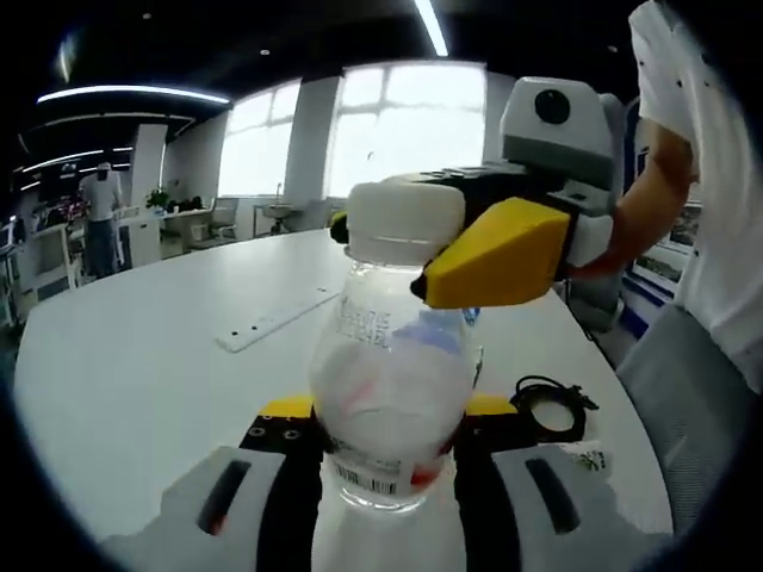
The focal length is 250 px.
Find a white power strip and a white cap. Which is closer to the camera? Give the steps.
White power strip: at (279, 321), depth ≈ 37.1 cm
White cap: at (401, 215), depth ≈ 6.0 cm
Comparison: 6.0 < 37.1
Closer: white cap
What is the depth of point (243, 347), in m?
0.288
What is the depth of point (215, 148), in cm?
327.4
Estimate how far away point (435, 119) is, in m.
2.185
